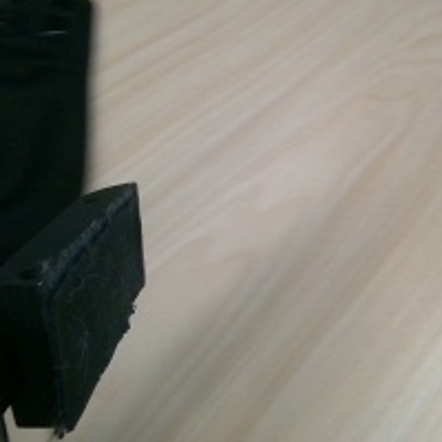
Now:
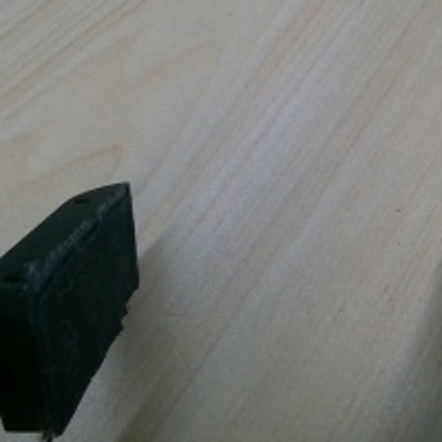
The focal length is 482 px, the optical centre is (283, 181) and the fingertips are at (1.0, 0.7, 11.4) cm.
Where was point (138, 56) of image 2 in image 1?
[263, 198]
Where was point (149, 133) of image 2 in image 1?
[270, 247]
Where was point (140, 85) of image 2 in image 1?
[265, 217]
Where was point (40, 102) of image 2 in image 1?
[211, 218]
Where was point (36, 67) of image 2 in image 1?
[208, 195]
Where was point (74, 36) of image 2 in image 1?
[228, 178]
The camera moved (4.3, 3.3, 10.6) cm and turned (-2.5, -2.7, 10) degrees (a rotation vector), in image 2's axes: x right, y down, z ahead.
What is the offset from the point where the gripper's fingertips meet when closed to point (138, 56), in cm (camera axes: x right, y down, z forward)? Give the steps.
In image 1: (263, 198)
Lens distortion: small
Without the rotation = (263, 198) rotated by (2.5, 2.7, -10) degrees = (287, 178)
Shift in x = 287 − 138 = 149 px
Pixels from centre = 287 − 283 = 4 px
Depth = (focal length × move right − pixels from centre × move ahead) ÷ shift = (482 × 4.3 − 4 × 10.6) ÷ 149 = (2072.6 − 42.4) ÷ 149 = 2030.2 ÷ 149 = 13.6 cm
Right of the camera = (x − centre x) × depth ÷ focal length = (138 − 283) × 13.6 ÷ 482 = -4.1 cm
Down from the camera = (y − centre y) × depth ÷ focal length = (56 − 181) × 13.6 ÷ 482 = -3.5 cm
Offset = (right, down, depth) − fingertips = (-4.1, -3.5, 13.6) − (1.0, 0.7, 11.4) = (-5.1, -4.2, 2.2) cm
Is that point where the fingertips would close? no
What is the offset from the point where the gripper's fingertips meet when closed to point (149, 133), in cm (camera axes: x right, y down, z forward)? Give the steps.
In image 1: (270, 247)
Lens distortion: small
Without the rotation = (270, 247) rotated by (2.5, 2.7, -10) degrees = (302, 225)
Shift in x = 302 − 149 = 153 px
Pixels from centre = 302 − 283 = 19 px
Depth = (focal length × move right − pixels from centre × move ahead) ÷ shift = (482 × 4.3 − 19 × 10.6) ÷ 153 = (2072.6 − 201.4) ÷ 153 = 1871.2 ÷ 153 = 12.2 cm
Right of the camera = (x − centre x) × depth ÷ focal length = (149 − 283) × 12.2 ÷ 482 = -3.4 cm
Down from the camera = (y − centre y) × depth ÷ focal length = (133 − 181) × 12.2 ÷ 482 = -1.2 cm
Offset = (right, down, depth) − fingertips = (-3.4, -1.2, 12.2) − (1.0, 0.7, 11.4) = (-4.4, -1.9, 0.8) cm
Is that point where the fingertips would close? maybe
